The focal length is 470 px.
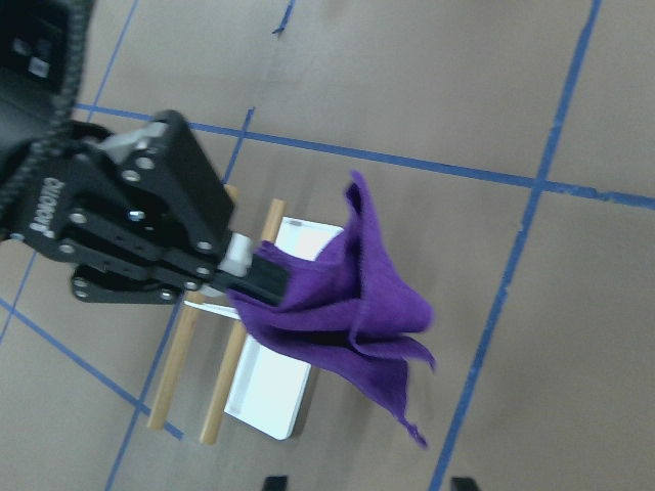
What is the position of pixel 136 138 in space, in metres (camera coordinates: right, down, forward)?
(-0.089, -0.049, 0.220)

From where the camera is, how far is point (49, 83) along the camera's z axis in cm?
20.5

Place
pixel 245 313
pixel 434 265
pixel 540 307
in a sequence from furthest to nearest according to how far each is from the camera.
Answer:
pixel 434 265, pixel 540 307, pixel 245 313

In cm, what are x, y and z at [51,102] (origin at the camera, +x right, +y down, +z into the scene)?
(-12.0, -6.1, 20.5)

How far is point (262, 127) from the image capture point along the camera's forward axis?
0.654m

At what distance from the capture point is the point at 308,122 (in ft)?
2.013

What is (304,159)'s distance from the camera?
0.602 meters

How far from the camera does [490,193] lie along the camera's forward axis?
469 millimetres

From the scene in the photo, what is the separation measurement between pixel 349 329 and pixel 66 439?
2.009 feet

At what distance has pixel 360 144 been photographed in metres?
0.563

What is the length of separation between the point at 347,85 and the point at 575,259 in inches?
13.33

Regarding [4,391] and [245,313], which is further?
[4,391]

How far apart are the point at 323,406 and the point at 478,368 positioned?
0.171 meters

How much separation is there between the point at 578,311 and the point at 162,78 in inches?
28.37

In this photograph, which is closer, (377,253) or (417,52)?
(377,253)

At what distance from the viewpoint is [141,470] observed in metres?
0.621

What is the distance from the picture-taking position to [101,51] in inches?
36.57

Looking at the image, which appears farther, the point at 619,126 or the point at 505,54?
the point at 505,54

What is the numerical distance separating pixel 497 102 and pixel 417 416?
0.326 metres

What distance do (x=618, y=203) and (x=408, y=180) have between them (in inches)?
7.86

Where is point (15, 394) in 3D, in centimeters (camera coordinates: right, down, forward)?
(-53.7, 25.8, 80.8)

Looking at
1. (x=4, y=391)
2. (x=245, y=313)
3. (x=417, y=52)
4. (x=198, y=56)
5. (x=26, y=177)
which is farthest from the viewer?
(x=4, y=391)

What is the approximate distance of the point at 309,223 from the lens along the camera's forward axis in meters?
0.571
